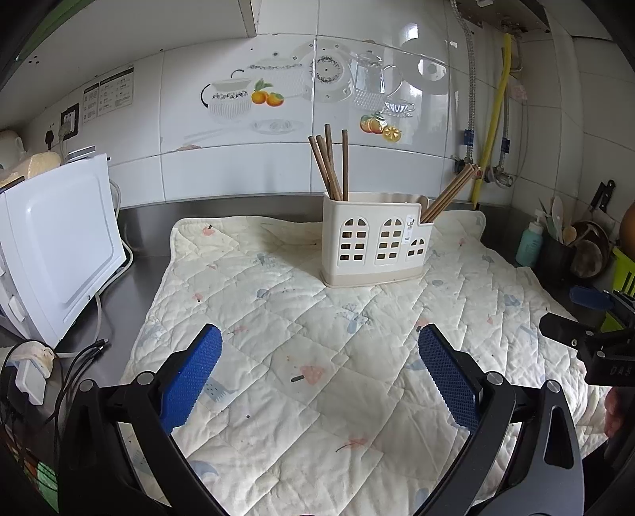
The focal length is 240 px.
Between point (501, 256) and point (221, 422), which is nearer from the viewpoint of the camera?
point (221, 422)

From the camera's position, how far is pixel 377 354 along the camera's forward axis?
27.1 cm

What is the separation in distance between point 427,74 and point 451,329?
0.550 meters

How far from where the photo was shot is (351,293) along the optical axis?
38.4cm

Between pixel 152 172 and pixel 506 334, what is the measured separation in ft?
2.417

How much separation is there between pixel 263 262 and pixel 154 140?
0.367m

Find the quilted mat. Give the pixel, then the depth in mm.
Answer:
(318,337), 295 mm

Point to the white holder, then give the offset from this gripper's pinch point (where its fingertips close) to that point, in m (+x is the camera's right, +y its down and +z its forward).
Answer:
(375, 241), offset (0.087, -0.058, 0.245)

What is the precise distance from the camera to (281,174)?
48.7 cm

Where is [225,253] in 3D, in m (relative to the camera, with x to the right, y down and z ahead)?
(-0.194, -0.007, 0.476)

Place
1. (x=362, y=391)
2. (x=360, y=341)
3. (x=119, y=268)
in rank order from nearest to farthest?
(x=362, y=391) < (x=360, y=341) < (x=119, y=268)

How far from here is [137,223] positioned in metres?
0.455

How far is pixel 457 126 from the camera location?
0.485m

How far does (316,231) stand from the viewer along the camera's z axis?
19.83 inches

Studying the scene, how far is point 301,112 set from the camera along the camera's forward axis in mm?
433

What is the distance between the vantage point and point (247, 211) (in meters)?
0.486

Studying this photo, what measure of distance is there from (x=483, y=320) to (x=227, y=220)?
0.508m

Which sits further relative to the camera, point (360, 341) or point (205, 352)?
point (360, 341)

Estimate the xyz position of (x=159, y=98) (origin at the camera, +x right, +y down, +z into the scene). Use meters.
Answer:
(-0.341, -0.336, 0.352)
